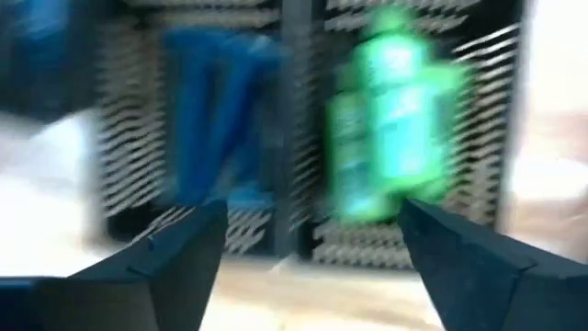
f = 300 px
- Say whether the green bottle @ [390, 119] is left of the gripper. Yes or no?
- No
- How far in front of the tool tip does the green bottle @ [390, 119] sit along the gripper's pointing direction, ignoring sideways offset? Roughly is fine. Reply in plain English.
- Depth-wise, along the approach, the green bottle @ [390, 119] lies in front of the fingers by 0.07 m.
